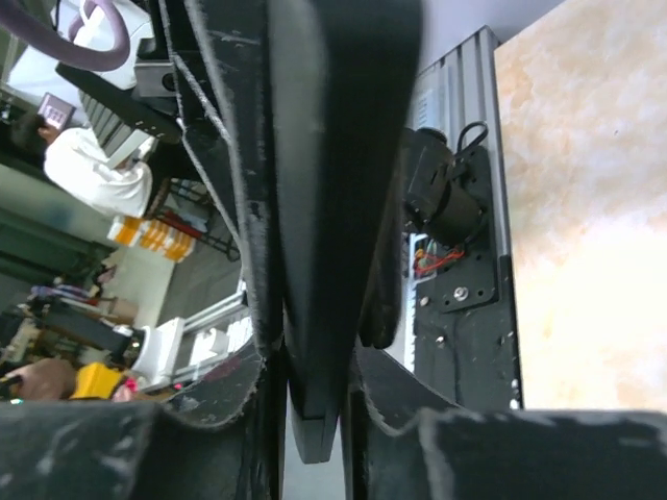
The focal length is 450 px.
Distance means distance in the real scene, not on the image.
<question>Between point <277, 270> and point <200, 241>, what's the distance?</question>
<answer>138.7 inches.</answer>
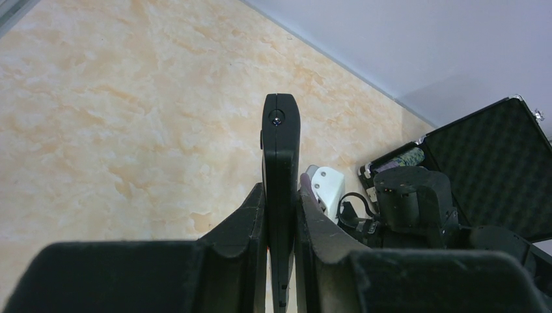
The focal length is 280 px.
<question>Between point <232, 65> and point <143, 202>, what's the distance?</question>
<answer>11.5 inches.</answer>
